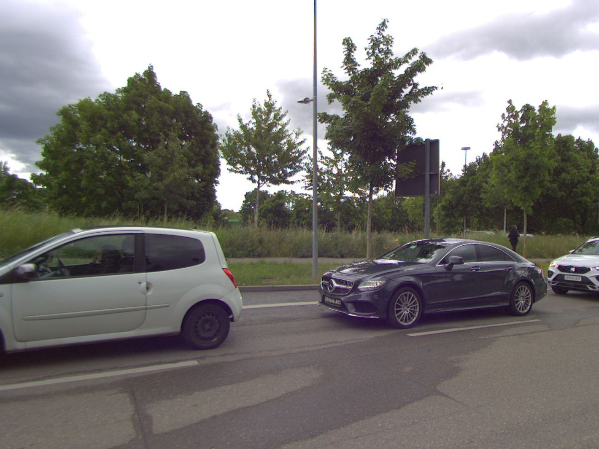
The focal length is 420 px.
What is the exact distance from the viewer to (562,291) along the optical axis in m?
10.6

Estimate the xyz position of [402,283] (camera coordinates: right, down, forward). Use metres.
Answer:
(1.65, 0.91, 6.54)

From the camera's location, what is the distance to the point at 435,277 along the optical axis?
6.70 m

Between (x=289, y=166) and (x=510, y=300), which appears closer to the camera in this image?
(x=510, y=300)

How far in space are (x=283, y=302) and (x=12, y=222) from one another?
11.2 m

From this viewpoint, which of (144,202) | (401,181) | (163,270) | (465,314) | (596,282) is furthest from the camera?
(144,202)

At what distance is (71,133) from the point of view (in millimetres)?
22241

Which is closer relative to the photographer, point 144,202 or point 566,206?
point 144,202

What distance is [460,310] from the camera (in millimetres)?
7715

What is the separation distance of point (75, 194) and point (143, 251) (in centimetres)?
1834

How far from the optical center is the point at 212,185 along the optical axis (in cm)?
2437

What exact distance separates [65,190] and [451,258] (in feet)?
64.5

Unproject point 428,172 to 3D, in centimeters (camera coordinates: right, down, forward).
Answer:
(425, -163, 1341)

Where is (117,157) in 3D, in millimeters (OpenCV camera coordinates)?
(-9742, -3476, 23005)

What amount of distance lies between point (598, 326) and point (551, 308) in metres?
1.48

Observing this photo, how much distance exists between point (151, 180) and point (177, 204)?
4.37 meters

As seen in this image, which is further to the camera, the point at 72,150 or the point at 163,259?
the point at 72,150

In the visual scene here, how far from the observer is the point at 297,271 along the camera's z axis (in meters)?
12.1

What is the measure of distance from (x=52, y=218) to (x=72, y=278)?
1275 cm

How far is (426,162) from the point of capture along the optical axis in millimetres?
13435

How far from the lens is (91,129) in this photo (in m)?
21.3

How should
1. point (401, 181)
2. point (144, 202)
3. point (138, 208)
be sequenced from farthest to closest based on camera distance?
point (138, 208), point (144, 202), point (401, 181)

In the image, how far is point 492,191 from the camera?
2624 cm
